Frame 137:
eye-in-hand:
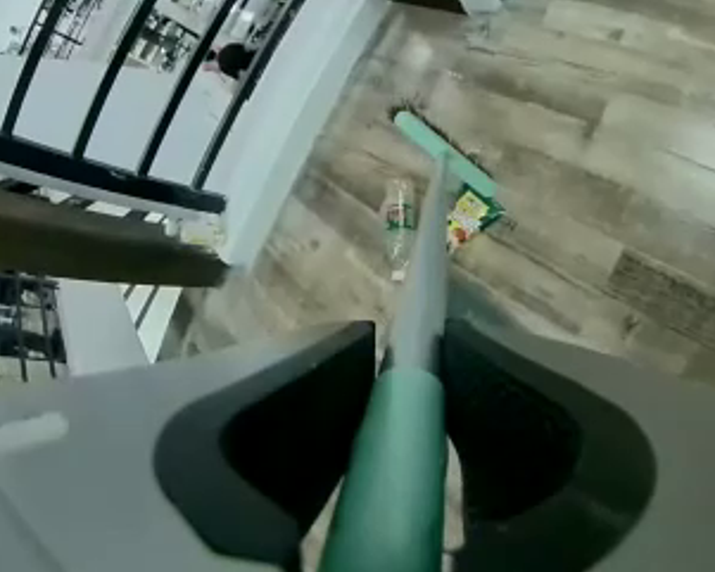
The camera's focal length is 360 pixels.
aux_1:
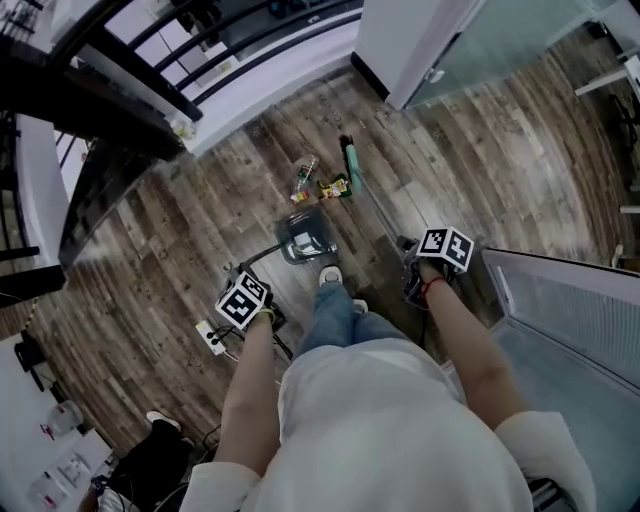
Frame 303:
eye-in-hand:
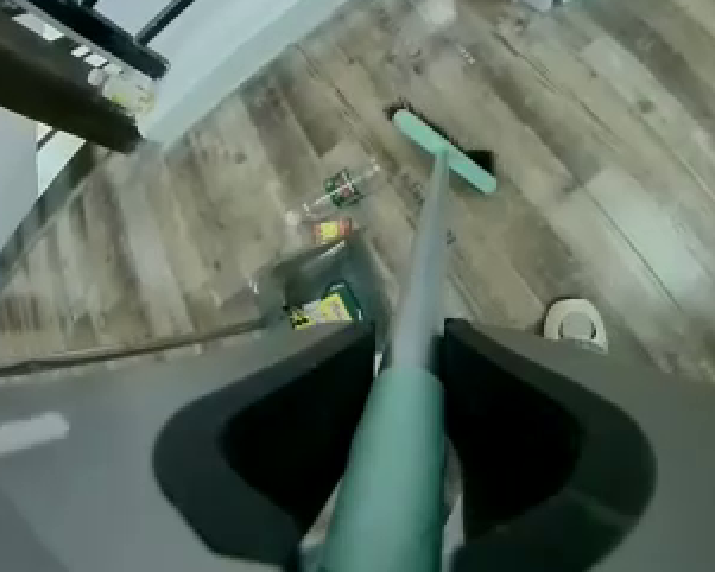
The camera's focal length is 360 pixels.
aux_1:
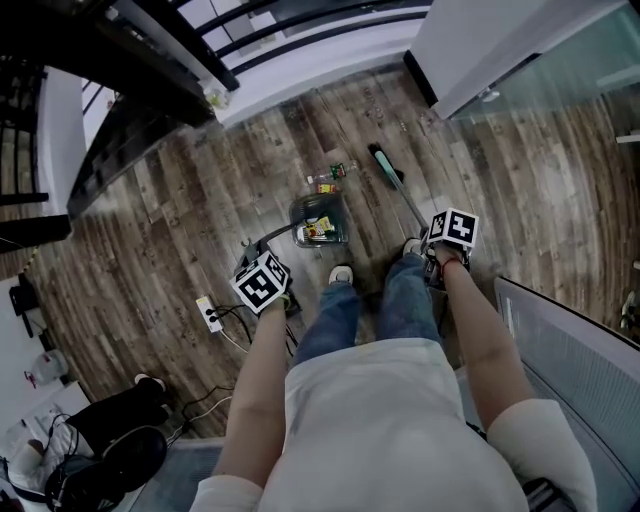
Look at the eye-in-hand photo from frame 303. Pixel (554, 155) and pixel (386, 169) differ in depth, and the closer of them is pixel (554, 155).
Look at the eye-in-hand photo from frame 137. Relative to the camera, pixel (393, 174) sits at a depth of 92.1 cm.
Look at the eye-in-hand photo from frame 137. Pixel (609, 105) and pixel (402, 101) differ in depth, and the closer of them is pixel (609, 105).
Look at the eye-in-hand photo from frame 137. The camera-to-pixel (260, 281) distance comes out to 123.5 cm.
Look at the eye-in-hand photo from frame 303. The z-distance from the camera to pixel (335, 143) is 79.5 cm.
